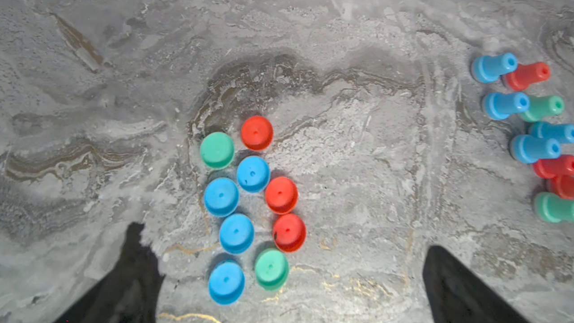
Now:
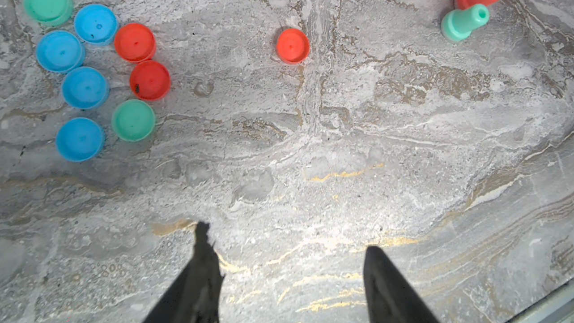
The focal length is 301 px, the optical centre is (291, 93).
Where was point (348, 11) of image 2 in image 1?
[455, 180]
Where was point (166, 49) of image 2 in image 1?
[302, 200]
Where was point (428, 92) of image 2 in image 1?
[517, 268]
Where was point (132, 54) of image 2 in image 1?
[275, 203]
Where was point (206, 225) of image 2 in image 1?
out of view
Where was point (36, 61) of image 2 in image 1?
[198, 200]
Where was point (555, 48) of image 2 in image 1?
out of view
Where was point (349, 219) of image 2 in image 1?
out of view
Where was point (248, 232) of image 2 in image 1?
out of view
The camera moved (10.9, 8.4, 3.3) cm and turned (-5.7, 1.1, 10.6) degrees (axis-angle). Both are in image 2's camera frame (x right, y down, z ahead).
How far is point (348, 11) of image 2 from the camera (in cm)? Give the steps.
In image 1: (455, 180)
Lens distortion: small, but non-square pixels can throw off triangulation
Estimated depth ≈ 25.9 cm
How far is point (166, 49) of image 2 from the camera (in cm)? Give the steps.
In image 1: (302, 200)
Lens distortion: small, but non-square pixels can throw off triangulation
Estimated depth ≈ 22.1 cm
